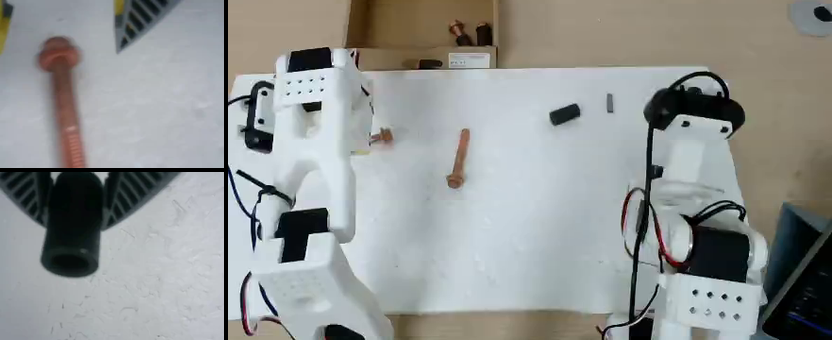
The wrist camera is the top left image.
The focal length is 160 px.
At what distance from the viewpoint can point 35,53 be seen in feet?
0.466

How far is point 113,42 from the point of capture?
0.141 metres
